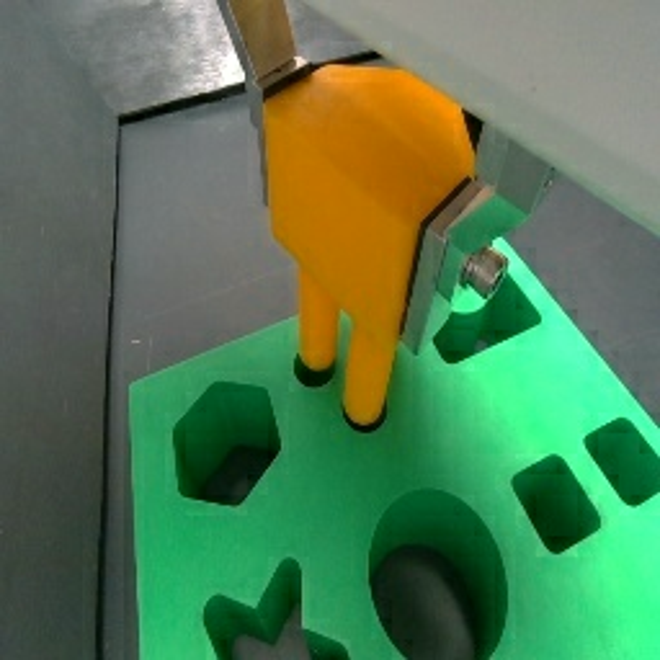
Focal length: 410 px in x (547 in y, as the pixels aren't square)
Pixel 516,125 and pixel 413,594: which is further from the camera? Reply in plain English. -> Pixel 413,594 sits farther back.
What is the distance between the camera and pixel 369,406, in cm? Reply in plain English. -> Estimated at 18 centimeters.
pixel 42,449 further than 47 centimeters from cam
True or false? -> false
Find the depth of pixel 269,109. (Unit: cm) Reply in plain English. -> Estimated at 13 centimeters.
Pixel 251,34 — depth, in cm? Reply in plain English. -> 13 centimeters.
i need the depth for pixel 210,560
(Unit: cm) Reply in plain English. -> Around 16 centimeters.
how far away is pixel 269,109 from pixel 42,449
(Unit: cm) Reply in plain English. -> roughly 19 centimeters
